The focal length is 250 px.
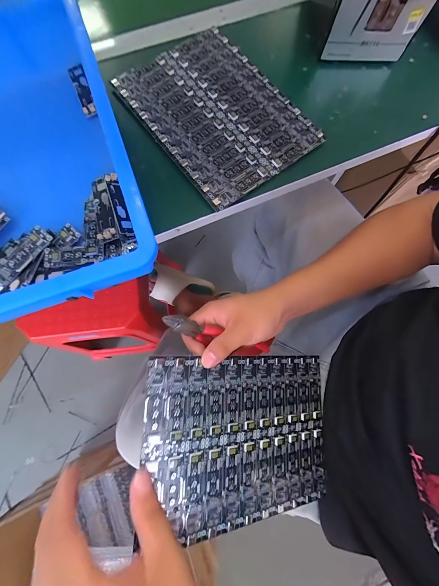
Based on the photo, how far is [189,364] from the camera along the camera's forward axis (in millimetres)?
285

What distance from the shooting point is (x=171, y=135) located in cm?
33.5

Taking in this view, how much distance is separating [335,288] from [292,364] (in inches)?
4.76

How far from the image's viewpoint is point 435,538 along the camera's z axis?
0.18 metres

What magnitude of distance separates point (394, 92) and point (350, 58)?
0.284 feet

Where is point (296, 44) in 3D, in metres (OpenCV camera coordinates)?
(0.120, -0.389, 0.389)

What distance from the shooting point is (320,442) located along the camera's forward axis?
1.159 ft

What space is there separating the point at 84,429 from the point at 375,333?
104.5 cm

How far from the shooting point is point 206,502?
0.27 meters

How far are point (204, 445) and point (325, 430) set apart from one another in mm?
179

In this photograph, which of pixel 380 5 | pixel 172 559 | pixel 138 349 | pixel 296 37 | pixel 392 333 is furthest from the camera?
pixel 138 349

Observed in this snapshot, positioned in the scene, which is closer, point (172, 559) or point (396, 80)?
point (172, 559)

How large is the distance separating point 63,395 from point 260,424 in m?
0.94

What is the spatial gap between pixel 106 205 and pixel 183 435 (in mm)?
278

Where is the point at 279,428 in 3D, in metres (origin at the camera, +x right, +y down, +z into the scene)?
(0.080, 0.179, 0.330)

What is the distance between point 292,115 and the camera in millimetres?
347

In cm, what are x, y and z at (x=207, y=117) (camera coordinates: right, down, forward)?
(-1.6, -24.0, 34.1)

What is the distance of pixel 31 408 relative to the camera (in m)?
0.94

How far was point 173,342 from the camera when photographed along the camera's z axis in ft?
2.35

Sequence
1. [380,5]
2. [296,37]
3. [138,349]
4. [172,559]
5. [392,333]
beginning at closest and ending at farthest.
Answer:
1. [172,559]
2. [392,333]
3. [380,5]
4. [296,37]
5. [138,349]

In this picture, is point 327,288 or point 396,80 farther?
point 396,80

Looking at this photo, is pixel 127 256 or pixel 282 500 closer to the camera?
pixel 127 256

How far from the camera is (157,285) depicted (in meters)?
0.80
